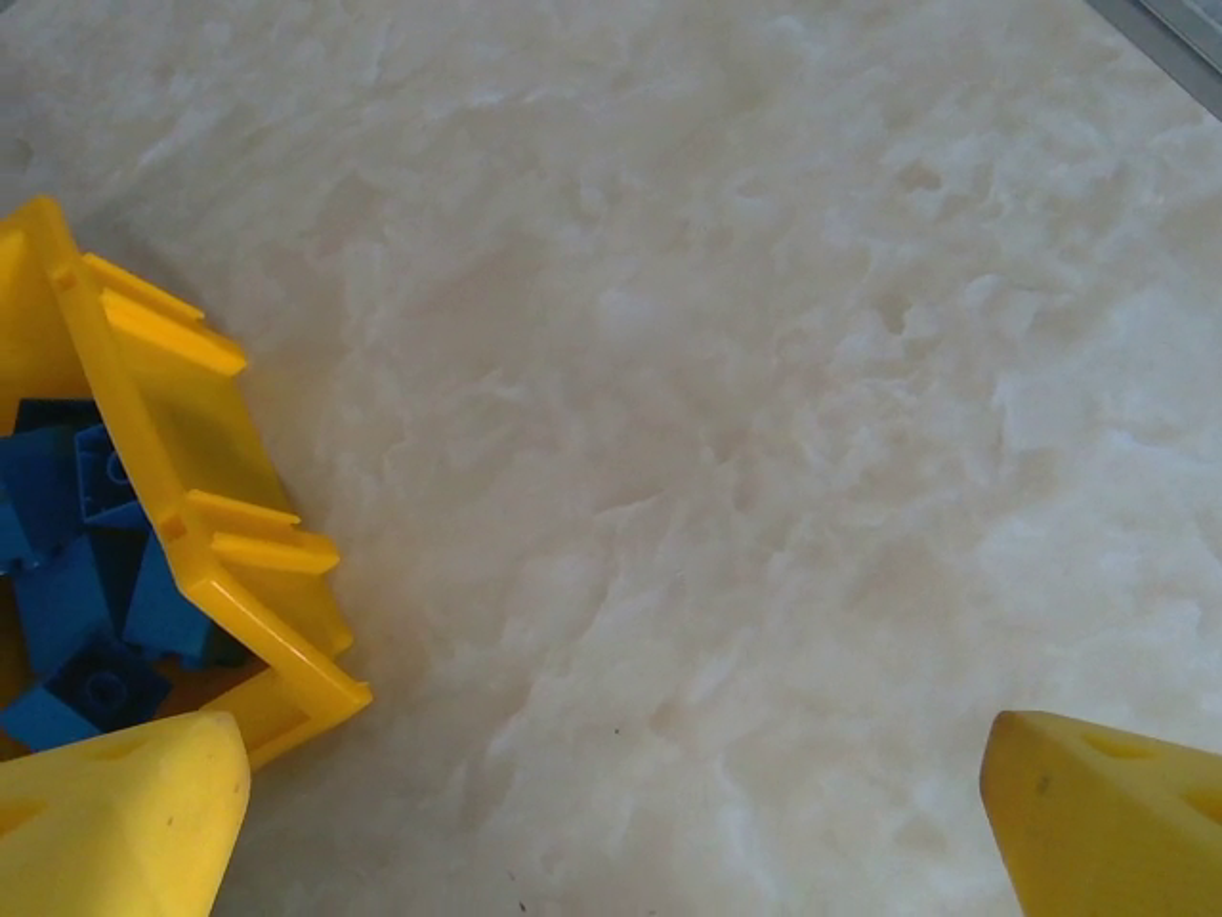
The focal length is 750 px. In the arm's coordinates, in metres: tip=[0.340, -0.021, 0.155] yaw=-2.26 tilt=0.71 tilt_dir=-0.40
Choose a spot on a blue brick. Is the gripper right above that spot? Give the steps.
Blue brick: pixel (69, 600)
Where the gripper would land: (726, 684)
Gap right in the picture ≈ -0.211 m
Gap up in the picture ≈ 0.027 m
Picture right, in the arm's axes = (cos(yaw), sin(yaw)) = (cos(-2.26), sin(-2.26)) = (-0.636, -0.772)
Picture up, in the arm's axes = (-sin(yaw), cos(yaw)) = (0.772, -0.636)
Move = gap right × picture right + gap up × picture up = -0.211 × (-0.636, -0.772) + 0.027 × (0.772, -0.636) = (0.155, 0.146) m
New position = tip + move = (0.340, -0.021) + (0.155, 0.146) = (0.495, 0.125) m
Distance to move = √(0.155² + 0.146²) = 0.213 m
Lined up (within 0.02 m)? 0.213 ≥ 0.02, so no
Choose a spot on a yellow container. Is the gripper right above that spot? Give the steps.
Yellow container: pixel (96, 333)
Where the gripper would land: (726, 684)
Gap right in the picture ≈ -0.169 m
Gap up in the picture ≈ 0.100 m
Picture right, in the arm's axes = (cos(yaw), sin(yaw)) = (cos(-2.26), sin(-2.26)) = (-0.636, -0.772)
Picture up, in the arm's axes = (-sin(yaw), cos(yaw)) = (0.772, -0.636)
Move = gap right × picture right + gap up × picture up = -0.169 × (-0.636, -0.772) + 0.100 × (0.772, -0.636) = (0.185, 0.067) m
New position = tip + move = (0.340, -0.021) + (0.185, 0.067) = (0.525, 0.046) m
Distance to move = √(0.185² + 0.067²) = 0.197 m
Lined up (within 0.02 m)? 0.197 ≥ 0.02, so no
